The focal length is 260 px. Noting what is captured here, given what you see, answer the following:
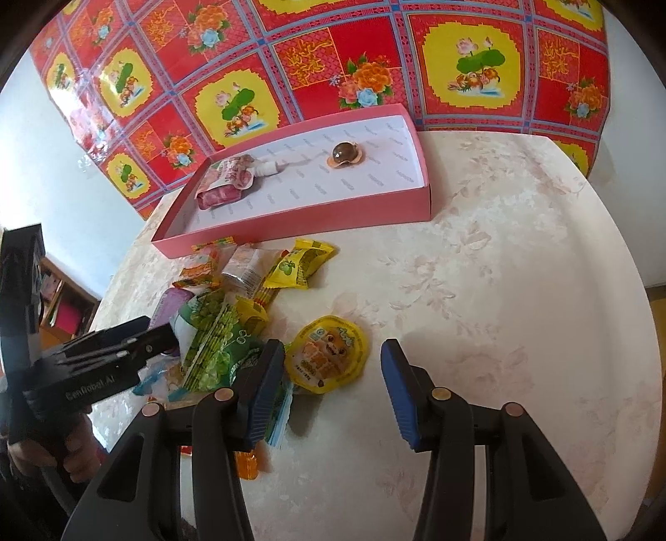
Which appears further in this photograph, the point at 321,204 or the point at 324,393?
the point at 321,204

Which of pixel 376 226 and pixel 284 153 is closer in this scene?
pixel 376 226

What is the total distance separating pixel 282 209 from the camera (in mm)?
232

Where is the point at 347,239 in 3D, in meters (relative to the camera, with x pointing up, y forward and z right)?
(0.029, 0.188, 0.010)

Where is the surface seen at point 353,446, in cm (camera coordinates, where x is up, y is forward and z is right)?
(-8.6, 11.0, 1.0)

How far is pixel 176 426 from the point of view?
2.38 inches

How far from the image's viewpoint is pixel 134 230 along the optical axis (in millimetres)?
523

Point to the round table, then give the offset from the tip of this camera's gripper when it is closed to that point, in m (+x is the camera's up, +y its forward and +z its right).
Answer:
[520, 271], offset (0.041, 0.001, 0.117)

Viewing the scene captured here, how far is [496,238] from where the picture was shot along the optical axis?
14.9 cm

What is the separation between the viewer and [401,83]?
0.705ft

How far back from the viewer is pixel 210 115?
10.50 inches

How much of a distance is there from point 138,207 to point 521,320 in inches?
25.52

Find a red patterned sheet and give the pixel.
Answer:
(291, 54)

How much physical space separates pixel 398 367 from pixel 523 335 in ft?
0.271

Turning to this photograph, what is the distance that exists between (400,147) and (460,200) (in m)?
0.100

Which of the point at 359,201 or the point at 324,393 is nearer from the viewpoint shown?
the point at 324,393

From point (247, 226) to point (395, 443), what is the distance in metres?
0.184

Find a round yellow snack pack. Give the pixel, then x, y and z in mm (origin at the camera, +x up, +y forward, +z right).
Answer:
(330, 354), at (-38, 124, -2)

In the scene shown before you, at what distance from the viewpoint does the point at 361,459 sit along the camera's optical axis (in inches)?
4.15

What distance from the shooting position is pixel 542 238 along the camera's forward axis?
0.439 feet

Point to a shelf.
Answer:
[62,300]
